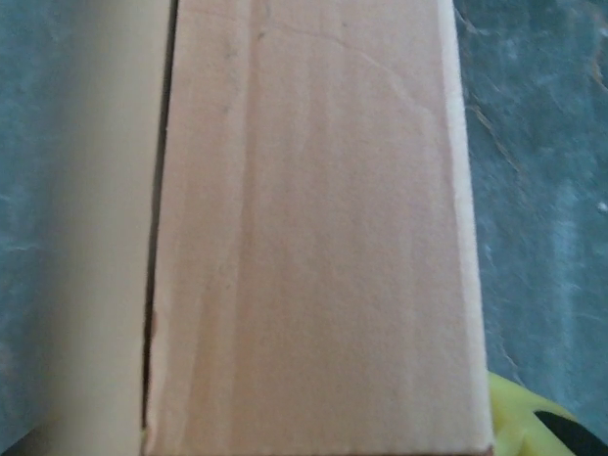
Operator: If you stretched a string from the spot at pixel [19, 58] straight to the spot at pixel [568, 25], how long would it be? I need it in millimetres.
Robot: The real-world distance between the spot at pixel [19, 58] and the spot at pixel [568, 25] is approximately 340 millimetres.
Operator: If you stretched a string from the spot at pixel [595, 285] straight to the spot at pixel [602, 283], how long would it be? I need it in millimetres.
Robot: The real-world distance between the spot at pixel [595, 285] and the spot at pixel [602, 283] is approximately 3 millimetres.
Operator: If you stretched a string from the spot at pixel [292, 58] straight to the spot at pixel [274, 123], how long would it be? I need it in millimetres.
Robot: The real-world distance between the spot at pixel [292, 58] and the spot at pixel [274, 123] is approximately 12 millimetres.
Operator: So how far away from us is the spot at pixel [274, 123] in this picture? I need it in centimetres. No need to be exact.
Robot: The camera is separated from the spot at pixel [274, 123] by 6 centimetres.
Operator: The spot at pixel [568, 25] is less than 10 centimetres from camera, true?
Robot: Nope
